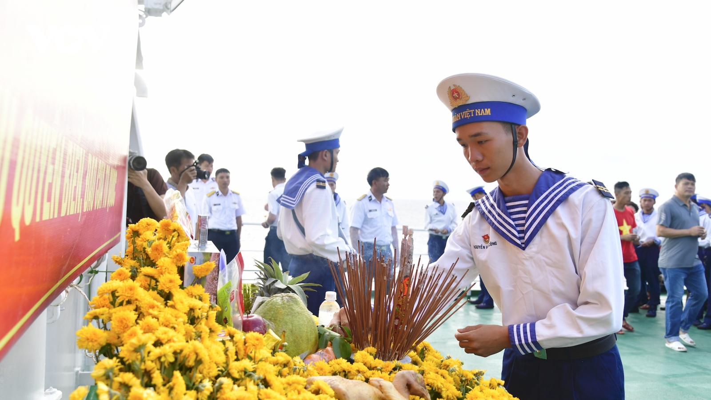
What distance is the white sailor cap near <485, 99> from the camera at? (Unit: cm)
162.3 centimeters
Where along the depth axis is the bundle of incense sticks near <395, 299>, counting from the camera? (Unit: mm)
1506 millimeters
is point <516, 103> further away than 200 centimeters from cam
Nope
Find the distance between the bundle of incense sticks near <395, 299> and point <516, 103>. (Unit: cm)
61.2 centimeters
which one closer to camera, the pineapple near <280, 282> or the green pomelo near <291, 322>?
The green pomelo
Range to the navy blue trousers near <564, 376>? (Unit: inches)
63.6 inches
